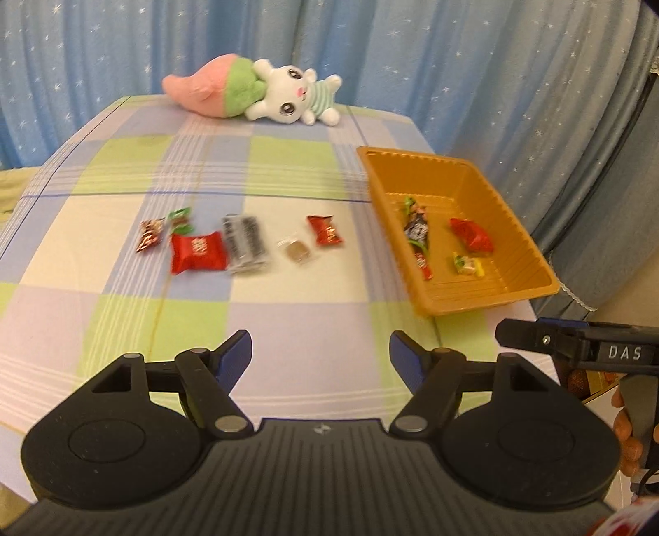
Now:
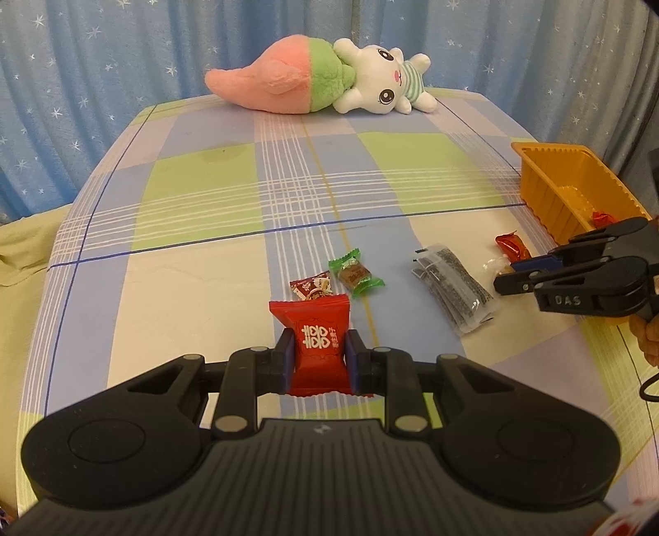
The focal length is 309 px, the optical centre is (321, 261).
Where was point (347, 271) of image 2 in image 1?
[174, 219]
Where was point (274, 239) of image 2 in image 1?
[150, 198]
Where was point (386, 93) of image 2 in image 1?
[287, 106]
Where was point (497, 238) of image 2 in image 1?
[309, 217]
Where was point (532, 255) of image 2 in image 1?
[348, 239]
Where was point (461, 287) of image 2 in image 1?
[241, 240]
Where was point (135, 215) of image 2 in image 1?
[82, 172]
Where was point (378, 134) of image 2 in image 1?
[269, 138]
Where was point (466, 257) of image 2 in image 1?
[275, 228]
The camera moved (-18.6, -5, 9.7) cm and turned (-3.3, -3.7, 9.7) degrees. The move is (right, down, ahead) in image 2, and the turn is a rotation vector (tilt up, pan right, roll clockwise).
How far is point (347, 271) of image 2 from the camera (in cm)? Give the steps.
Same point in image 1: (174, 219)
Lens distortion: too large to triangulate
Estimated depth ≈ 25.9 cm
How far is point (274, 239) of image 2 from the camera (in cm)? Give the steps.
Same point in image 1: (150, 198)
Lens distortion: too large to triangulate
Estimated depth ≈ 29.5 cm
